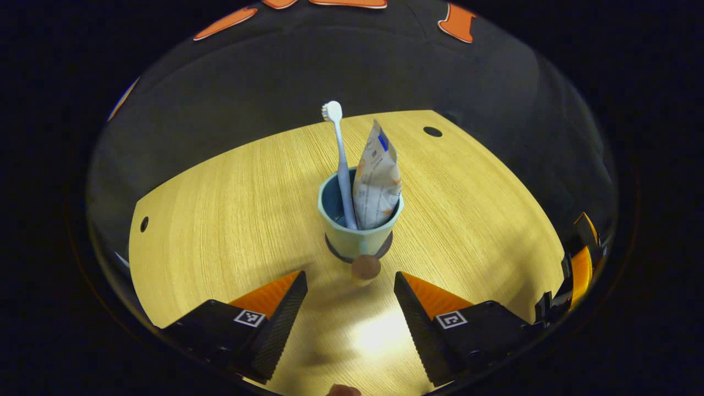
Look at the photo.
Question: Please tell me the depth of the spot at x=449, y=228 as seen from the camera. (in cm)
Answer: roughly 25.0 centimeters

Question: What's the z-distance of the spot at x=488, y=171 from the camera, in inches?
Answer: roughly 13.3 inches

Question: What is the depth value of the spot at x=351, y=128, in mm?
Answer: roughly 410 millimeters

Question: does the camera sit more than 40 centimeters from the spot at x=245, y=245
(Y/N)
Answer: N

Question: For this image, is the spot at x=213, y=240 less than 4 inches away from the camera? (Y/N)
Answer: N

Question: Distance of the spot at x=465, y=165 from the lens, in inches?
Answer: roughly 13.6 inches

